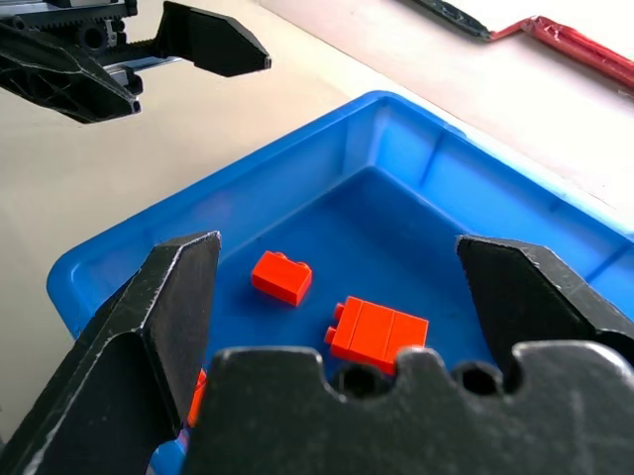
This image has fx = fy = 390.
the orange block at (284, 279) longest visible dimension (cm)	3.4
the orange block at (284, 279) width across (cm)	2.3
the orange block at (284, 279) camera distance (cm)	22.7
